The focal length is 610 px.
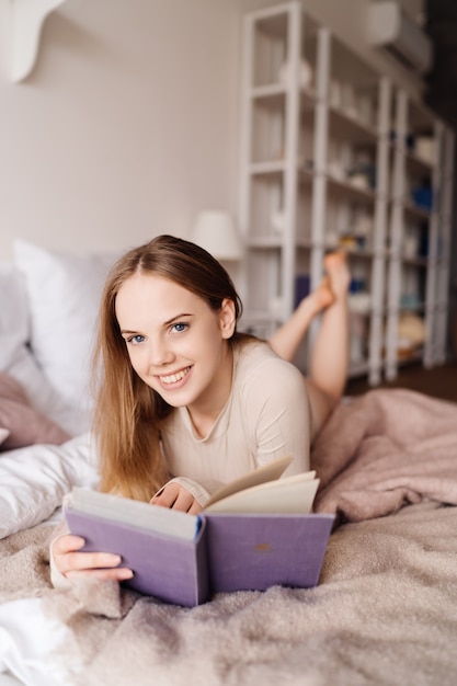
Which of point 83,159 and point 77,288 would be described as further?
point 83,159

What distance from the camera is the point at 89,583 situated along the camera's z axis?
28.8 inches

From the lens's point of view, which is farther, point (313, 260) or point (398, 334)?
point (398, 334)

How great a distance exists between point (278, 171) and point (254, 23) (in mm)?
733

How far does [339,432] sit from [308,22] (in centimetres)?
249

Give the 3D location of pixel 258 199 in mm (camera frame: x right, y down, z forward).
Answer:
(161, -779, 3318)

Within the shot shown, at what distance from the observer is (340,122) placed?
11.9 feet

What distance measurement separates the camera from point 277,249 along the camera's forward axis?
3.52m

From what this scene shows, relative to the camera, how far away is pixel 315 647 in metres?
0.65

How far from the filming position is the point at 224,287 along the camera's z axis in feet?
3.34

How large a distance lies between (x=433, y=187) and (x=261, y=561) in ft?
15.6

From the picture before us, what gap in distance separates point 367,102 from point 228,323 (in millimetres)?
3925

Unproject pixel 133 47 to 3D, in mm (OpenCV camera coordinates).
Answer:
(-380, -1177, 2426)

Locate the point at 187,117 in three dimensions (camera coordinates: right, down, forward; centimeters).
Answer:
(-18, -102, 276)

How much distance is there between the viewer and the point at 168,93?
8.60 feet

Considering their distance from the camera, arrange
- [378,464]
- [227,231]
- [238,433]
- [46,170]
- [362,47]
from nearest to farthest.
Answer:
[238,433] < [378,464] < [46,170] < [227,231] < [362,47]

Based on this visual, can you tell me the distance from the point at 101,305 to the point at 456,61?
5057 millimetres

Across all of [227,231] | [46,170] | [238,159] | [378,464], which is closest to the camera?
[378,464]

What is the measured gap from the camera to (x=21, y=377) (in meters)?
1.59

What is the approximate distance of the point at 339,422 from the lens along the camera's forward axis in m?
1.55

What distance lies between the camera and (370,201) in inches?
170

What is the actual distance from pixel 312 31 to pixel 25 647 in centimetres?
334

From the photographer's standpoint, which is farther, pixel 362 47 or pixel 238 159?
pixel 362 47
